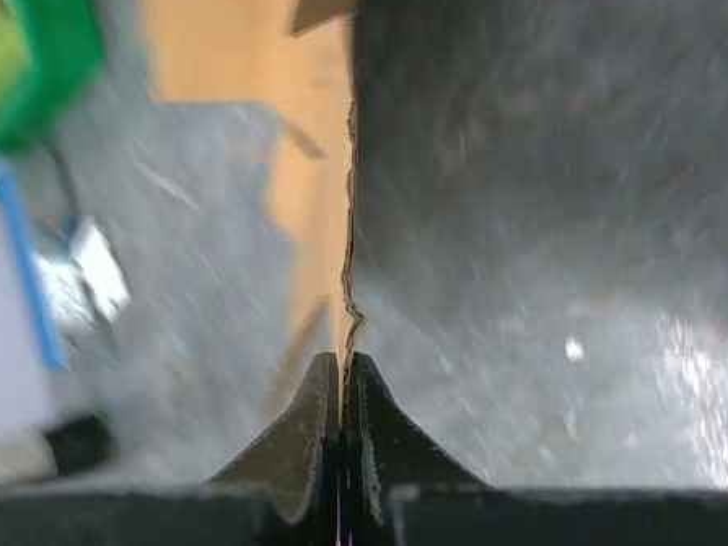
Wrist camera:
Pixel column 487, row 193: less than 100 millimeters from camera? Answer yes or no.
No
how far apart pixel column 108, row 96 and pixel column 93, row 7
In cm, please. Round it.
7 centimeters
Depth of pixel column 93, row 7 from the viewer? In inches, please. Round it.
19 inches
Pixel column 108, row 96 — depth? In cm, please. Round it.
49 centimeters
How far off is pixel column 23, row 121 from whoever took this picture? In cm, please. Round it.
51 centimeters
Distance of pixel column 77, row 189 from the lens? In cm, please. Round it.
56 centimeters
